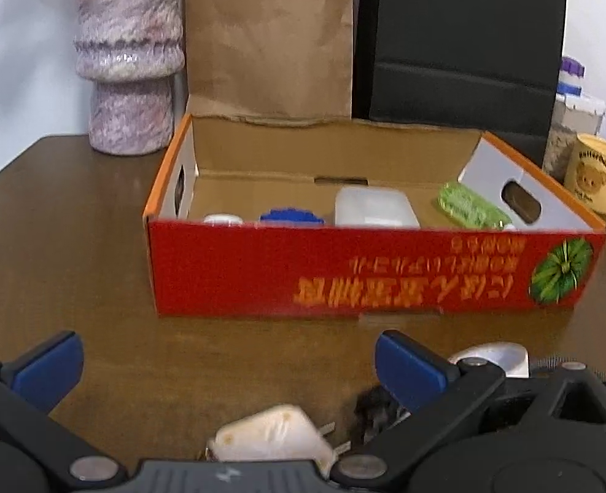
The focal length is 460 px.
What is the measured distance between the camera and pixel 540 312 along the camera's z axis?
319 millimetres

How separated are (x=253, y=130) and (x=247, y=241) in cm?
22.6

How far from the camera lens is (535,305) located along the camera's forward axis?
315mm

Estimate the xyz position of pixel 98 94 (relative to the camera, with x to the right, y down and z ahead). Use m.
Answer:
(-0.237, -0.179, 0.479)

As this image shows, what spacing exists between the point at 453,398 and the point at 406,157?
42.5 centimetres

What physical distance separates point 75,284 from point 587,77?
2.545 ft

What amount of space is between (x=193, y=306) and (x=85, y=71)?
0.337 metres

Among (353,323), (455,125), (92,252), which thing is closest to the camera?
(353,323)

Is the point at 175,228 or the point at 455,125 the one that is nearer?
the point at 175,228

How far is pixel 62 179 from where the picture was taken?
1.447 ft

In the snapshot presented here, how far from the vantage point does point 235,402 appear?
0.228 metres

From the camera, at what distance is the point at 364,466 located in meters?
0.065

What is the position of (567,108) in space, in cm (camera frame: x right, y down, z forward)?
(36.3, -17.5, 52.2)

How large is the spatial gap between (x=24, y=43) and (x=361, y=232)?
0.571m

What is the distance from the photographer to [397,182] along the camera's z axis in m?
0.498

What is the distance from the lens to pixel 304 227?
9.94 inches

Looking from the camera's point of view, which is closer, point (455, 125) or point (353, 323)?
point (353, 323)

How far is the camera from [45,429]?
0.211 ft

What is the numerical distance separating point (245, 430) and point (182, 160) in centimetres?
25.5

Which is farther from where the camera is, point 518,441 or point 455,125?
point 455,125

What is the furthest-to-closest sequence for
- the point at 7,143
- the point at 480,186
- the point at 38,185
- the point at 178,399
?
the point at 7,143
the point at 480,186
the point at 38,185
the point at 178,399

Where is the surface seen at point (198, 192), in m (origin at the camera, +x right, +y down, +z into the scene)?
(-0.101, -0.052, 0.433)

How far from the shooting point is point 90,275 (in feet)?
1.003
